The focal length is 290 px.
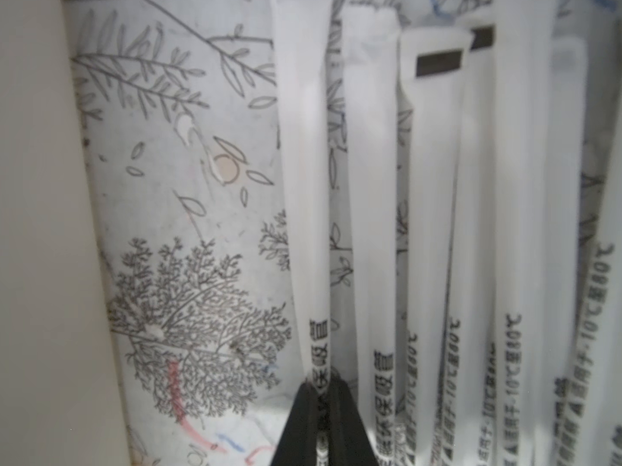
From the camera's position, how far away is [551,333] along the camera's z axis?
0.241 ft

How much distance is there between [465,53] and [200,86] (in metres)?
0.07

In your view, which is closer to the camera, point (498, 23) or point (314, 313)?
point (498, 23)

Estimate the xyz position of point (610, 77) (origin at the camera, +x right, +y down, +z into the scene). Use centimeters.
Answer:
(7.1, -3.5, 6.6)

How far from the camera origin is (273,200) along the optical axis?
0.267 ft

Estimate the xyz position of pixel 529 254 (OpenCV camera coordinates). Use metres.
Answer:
(0.054, 0.005, 0.069)

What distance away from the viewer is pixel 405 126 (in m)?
0.07

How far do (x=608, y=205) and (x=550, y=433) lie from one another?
6.2 centimetres

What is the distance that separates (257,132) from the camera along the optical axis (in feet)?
0.25

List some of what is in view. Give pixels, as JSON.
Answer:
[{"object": "box wall", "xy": [2, 197]}]

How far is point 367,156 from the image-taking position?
0.07 m

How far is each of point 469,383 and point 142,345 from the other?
0.10m

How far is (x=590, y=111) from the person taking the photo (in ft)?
0.22

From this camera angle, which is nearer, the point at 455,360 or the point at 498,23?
the point at 498,23

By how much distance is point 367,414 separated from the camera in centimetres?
9.3

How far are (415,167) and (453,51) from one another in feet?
0.08

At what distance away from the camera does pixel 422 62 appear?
0.221 ft
